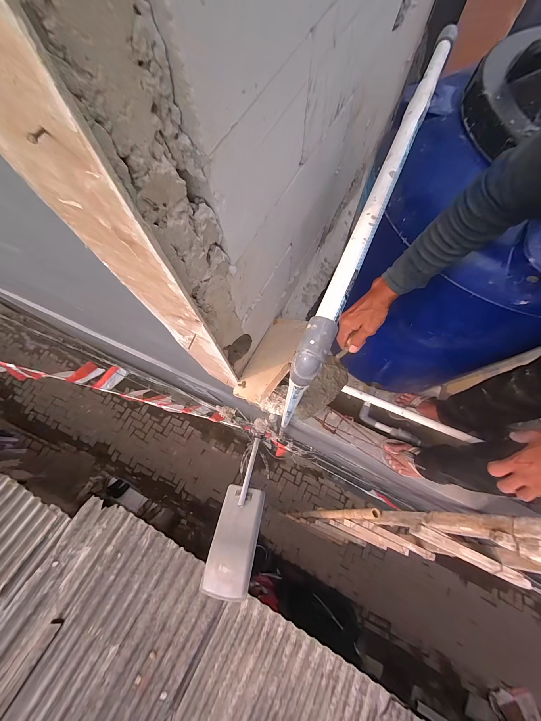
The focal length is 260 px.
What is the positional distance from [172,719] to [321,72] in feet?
7.910

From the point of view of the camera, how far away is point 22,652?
132.1cm

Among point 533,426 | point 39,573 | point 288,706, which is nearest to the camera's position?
point 533,426

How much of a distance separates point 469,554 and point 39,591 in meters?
2.122

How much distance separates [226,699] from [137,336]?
7.234 ft

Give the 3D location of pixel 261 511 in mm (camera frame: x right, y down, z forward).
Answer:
(-33, 526, 914)

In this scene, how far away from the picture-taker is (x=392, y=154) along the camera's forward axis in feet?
1.144

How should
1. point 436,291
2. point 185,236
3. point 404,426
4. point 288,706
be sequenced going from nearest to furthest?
point 185,236
point 436,291
point 404,426
point 288,706

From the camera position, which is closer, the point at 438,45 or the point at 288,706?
the point at 438,45

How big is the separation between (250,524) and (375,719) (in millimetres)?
1382

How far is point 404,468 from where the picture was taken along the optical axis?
89.1 centimetres

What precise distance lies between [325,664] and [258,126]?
85.00 inches

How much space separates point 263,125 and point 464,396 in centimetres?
97.1

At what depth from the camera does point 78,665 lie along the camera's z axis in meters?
1.311

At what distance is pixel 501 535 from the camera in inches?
28.45

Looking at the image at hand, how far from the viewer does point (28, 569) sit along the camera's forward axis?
4.782 ft

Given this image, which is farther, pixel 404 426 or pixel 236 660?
pixel 236 660

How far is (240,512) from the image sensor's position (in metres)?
0.874

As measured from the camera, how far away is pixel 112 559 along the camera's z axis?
58.23 inches

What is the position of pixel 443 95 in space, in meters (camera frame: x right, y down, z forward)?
(0.333, -0.511, 0.504)

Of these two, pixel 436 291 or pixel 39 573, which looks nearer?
pixel 436 291

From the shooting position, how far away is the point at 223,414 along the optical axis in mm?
1106
